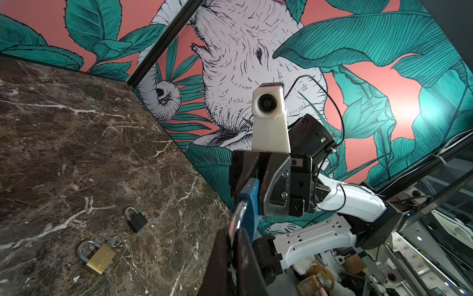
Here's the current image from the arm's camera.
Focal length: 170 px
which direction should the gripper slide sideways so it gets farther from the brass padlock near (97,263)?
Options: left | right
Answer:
right
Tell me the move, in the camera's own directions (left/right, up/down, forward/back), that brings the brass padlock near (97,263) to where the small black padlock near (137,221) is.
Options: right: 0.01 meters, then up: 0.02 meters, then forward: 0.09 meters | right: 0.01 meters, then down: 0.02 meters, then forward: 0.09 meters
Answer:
right: 0.01 meters, then up: 0.02 meters, then forward: 0.09 meters
